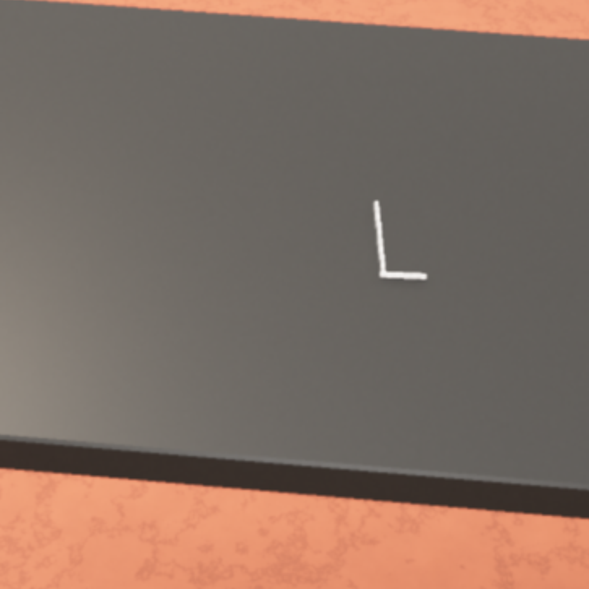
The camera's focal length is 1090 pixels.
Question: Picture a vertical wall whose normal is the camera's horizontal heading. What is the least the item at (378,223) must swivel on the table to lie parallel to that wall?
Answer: 90°

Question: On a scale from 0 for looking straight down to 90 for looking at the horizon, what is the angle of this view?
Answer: 49°

